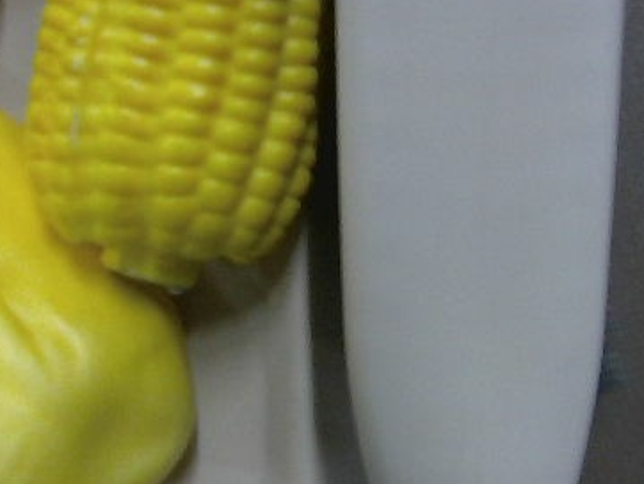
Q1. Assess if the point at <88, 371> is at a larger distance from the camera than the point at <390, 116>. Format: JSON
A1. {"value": true}

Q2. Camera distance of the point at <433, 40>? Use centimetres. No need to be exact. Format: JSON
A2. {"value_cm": 10}

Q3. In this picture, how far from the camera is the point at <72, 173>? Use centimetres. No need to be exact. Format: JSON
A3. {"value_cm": 14}

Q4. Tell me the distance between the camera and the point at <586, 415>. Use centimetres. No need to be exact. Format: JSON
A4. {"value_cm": 11}

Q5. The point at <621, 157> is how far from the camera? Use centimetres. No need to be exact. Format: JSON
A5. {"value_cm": 16}

